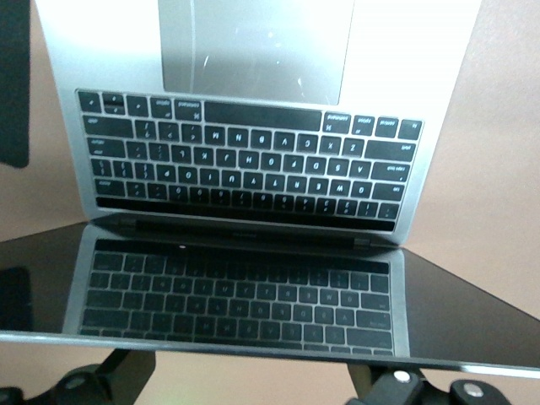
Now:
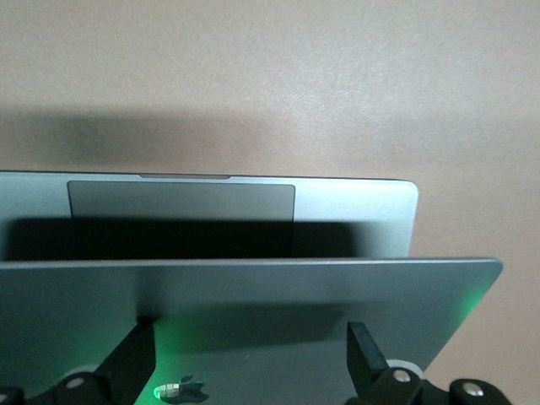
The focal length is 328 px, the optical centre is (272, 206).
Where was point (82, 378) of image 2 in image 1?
on the gripper
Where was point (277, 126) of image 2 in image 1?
out of view
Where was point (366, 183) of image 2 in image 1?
out of view
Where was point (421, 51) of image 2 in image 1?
out of view
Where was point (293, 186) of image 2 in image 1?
out of view
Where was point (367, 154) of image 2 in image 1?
out of view
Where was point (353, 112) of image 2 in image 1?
out of view
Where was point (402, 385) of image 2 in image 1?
on the gripper
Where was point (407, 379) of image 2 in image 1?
on the gripper
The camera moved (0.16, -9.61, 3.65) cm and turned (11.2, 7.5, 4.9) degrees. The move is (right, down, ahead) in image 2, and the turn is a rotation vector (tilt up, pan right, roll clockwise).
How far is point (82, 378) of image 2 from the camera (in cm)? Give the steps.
Same point in image 1: it moves with the camera, so can't triangulate
Estimated depth ≈ 10.5 cm
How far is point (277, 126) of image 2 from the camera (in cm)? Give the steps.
Same point in image 1: out of view, so can't triangulate
Estimated depth ≈ 20.2 cm
